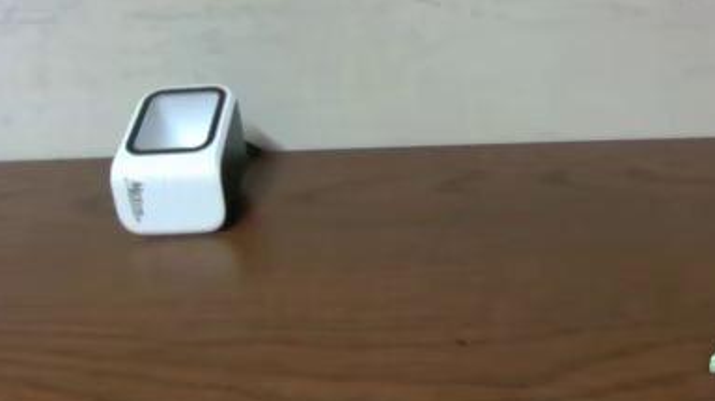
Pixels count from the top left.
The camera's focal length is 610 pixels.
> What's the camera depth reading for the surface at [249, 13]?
563 mm.
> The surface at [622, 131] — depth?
576 mm.
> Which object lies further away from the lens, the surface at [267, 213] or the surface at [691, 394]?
The surface at [267, 213].
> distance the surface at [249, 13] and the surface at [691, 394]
464 mm.
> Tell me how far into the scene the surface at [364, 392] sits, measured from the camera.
327 mm.
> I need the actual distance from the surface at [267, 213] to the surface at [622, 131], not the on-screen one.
347 mm.
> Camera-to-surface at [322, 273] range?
433 mm.
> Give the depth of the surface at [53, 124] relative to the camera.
639 mm.
